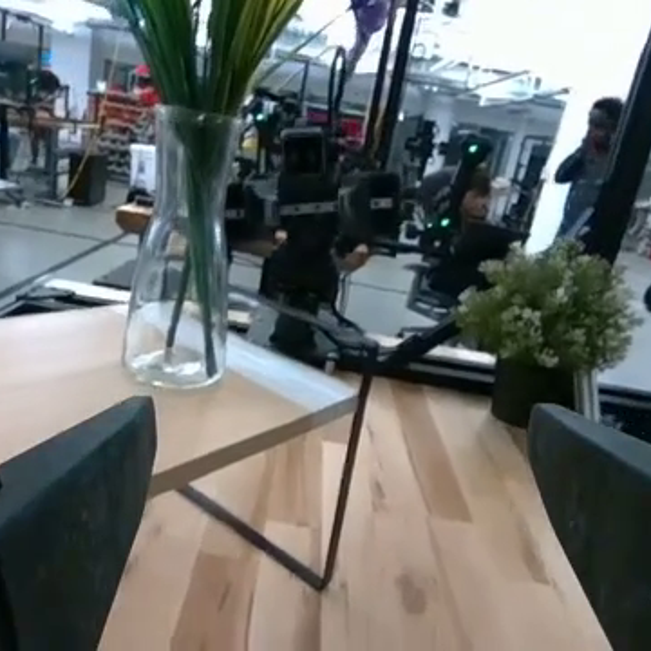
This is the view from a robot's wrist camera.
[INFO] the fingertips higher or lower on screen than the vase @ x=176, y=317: lower
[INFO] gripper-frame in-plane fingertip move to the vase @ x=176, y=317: 0.076 metres to the left; 0.044 metres down
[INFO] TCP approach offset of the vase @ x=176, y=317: 0.197 metres
